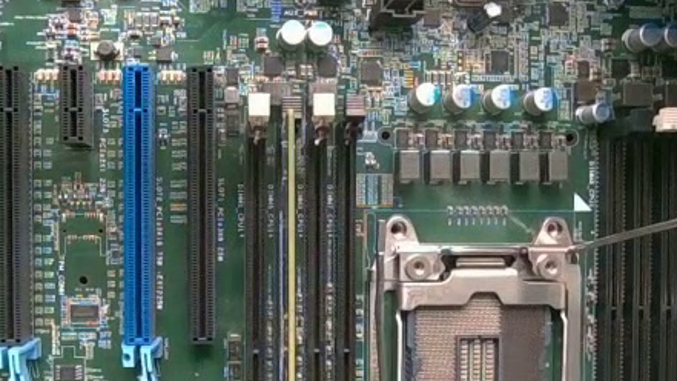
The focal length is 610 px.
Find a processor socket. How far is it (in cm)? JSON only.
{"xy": [481, 349], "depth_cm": 21.0}
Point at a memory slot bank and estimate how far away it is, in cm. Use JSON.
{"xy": [254, 237], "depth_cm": 20.4}
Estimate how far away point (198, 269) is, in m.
0.202
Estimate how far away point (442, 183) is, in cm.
21.0
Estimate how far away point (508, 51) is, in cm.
21.1
